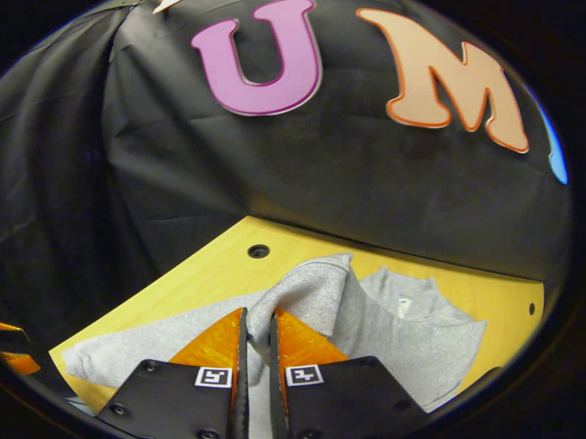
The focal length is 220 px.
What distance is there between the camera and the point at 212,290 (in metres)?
0.33

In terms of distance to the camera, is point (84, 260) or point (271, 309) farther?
point (84, 260)

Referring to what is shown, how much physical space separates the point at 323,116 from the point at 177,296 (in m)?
0.47

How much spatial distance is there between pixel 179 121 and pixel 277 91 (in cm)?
22.9

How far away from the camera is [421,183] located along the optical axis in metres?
0.36

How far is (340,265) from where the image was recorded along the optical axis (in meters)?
0.17

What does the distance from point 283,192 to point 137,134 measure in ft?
1.35

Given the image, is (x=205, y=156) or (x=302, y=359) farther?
(x=205, y=156)

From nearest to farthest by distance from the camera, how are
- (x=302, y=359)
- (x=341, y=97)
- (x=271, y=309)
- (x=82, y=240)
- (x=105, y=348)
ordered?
1. (x=302, y=359)
2. (x=271, y=309)
3. (x=105, y=348)
4. (x=341, y=97)
5. (x=82, y=240)

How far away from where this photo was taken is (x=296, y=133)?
1.330 ft

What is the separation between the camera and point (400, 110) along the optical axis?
300 millimetres

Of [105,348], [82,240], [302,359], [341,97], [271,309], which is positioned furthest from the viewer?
[82,240]

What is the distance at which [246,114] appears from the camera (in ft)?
1.23

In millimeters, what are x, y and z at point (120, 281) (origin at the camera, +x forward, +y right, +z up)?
(553, -631, -268)

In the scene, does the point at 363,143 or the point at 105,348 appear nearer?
the point at 105,348

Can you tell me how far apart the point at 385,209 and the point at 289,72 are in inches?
14.56

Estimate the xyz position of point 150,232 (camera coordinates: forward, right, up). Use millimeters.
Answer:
(599, -485, -51)

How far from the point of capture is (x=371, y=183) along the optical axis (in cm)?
40.9

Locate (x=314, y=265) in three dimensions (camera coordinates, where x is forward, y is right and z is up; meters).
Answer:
(0.164, 0.018, -0.042)

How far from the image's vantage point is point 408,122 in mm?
307

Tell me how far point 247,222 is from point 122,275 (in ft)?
1.83

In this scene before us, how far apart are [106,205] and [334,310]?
739 mm

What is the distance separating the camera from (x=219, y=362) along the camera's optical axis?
0.07 metres
